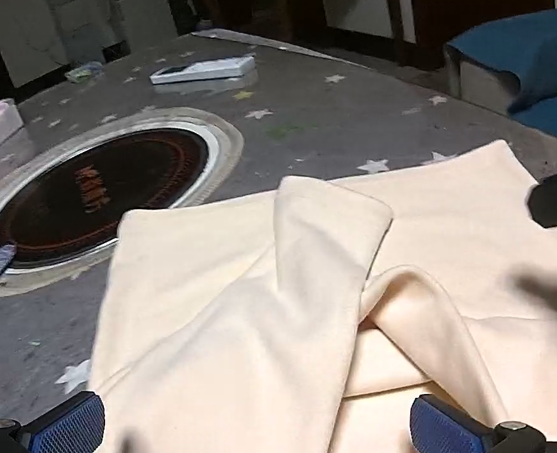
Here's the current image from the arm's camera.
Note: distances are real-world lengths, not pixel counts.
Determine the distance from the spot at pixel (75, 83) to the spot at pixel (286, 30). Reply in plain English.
Approximately 1.485 m.
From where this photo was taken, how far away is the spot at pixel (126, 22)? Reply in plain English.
4.030 m or so.
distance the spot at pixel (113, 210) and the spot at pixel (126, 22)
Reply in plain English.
approx 4.301 m
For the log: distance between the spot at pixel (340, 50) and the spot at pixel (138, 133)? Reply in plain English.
2.768 m
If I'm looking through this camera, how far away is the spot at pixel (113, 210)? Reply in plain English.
About 0.395 m.
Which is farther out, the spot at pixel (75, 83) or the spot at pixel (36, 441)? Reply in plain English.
The spot at pixel (75, 83), by depth.
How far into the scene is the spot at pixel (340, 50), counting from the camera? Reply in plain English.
Estimated at 3.024 m.
